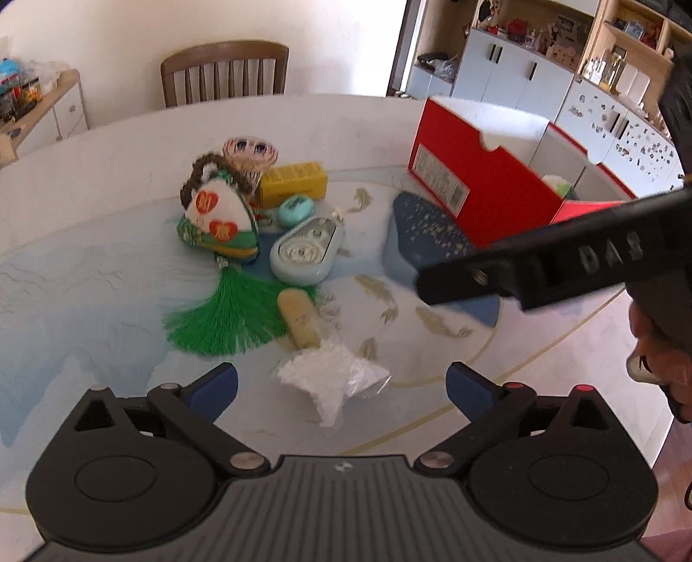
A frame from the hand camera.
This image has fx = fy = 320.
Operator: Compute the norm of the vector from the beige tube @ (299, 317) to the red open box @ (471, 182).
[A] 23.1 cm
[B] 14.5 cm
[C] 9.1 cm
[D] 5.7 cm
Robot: [A]
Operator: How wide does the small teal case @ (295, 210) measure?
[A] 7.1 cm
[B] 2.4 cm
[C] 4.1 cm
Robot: [C]
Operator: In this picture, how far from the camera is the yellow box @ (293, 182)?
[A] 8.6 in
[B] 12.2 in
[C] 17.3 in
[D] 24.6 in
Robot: [B]
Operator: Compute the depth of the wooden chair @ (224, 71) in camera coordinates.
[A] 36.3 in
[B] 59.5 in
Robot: [A]
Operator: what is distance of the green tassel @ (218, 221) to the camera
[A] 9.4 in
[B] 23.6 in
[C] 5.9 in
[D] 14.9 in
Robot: [A]
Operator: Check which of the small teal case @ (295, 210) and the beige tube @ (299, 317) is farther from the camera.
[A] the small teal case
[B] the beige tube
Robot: [A]
